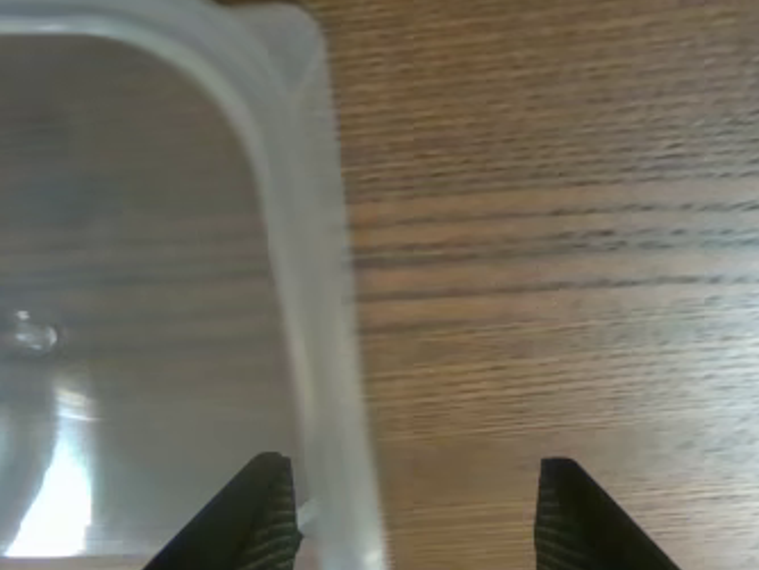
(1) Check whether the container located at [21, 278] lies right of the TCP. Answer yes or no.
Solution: No
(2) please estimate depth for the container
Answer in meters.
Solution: About 0.193m
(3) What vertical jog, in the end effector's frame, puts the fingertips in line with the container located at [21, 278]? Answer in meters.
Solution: Down: 0.023m
